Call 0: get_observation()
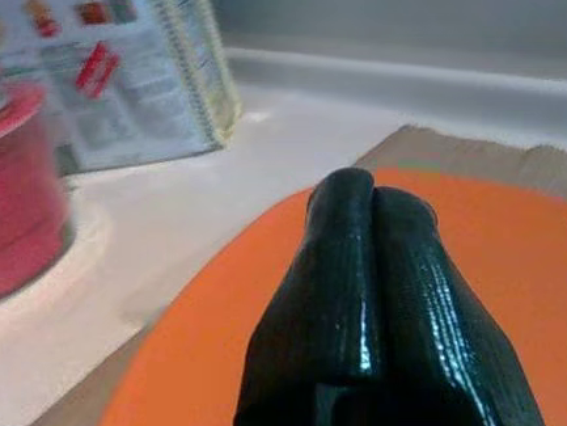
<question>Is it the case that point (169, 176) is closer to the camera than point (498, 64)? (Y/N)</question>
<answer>N</answer>
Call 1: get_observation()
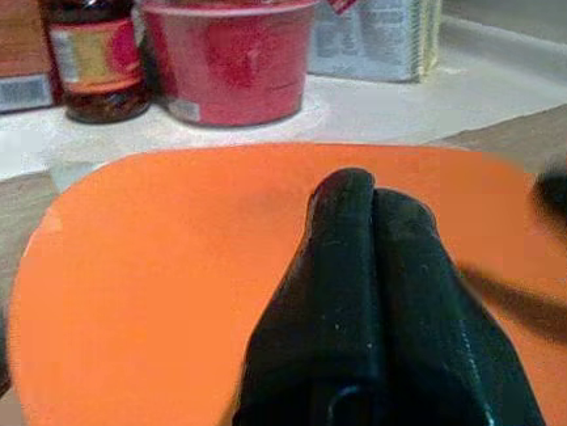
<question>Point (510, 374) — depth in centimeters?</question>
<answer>Estimated at 6.1 cm.</answer>
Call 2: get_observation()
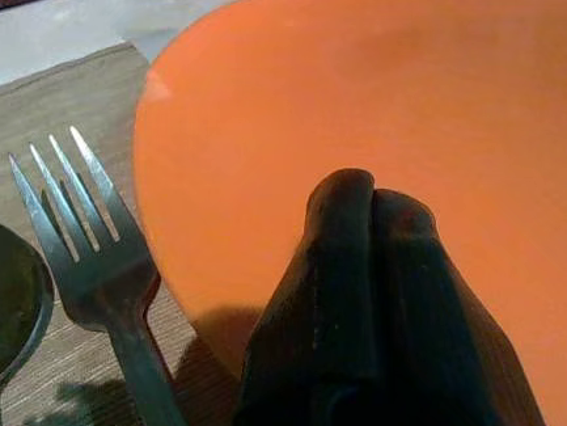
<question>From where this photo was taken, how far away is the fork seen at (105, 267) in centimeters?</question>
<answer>I'd say 14.6 cm.</answer>
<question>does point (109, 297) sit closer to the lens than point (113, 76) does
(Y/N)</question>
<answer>Y</answer>
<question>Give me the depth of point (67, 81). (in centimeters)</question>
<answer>It's roughly 24.0 cm from the lens.</answer>
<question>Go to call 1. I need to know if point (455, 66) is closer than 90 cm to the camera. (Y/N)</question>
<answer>Y</answer>
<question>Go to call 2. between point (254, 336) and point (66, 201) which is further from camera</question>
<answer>Point (66, 201) is deeper.</answer>
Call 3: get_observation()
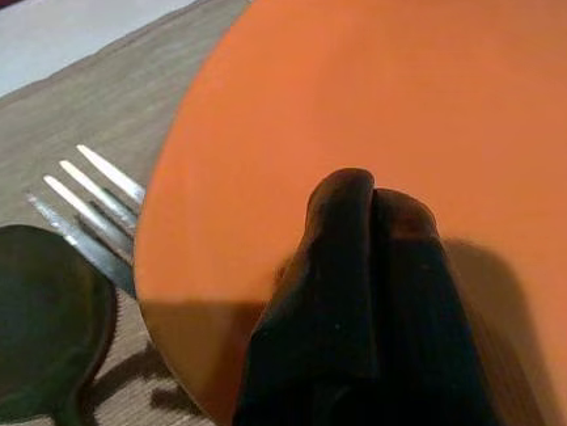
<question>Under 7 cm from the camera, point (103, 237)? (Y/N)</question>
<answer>N</answer>
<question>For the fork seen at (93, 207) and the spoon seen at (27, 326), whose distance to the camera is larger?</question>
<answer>The fork, it's more distant.</answer>
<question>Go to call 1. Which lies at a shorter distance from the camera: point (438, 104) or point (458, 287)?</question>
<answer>That's point (458, 287).</answer>
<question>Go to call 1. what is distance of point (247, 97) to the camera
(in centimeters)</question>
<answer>Somewhere near 36.0 cm.</answer>
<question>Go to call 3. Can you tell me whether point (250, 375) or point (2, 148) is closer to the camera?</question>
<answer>Point (250, 375) is nearer the lens.</answer>
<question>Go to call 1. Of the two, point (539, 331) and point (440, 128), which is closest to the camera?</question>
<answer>The closer one is point (539, 331).</answer>
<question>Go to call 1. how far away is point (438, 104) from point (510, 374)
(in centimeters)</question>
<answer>I'd say 37.5 cm.</answer>
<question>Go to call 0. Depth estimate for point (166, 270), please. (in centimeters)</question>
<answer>It's 28.0 cm away.</answer>
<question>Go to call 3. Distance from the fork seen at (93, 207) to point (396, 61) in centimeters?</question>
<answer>Straight line: 10.3 cm.</answer>
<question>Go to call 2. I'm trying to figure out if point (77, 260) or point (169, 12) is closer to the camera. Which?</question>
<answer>Point (77, 260) is closest.</answer>
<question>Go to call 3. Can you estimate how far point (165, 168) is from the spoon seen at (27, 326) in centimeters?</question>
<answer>Roughly 5.4 cm.</answer>
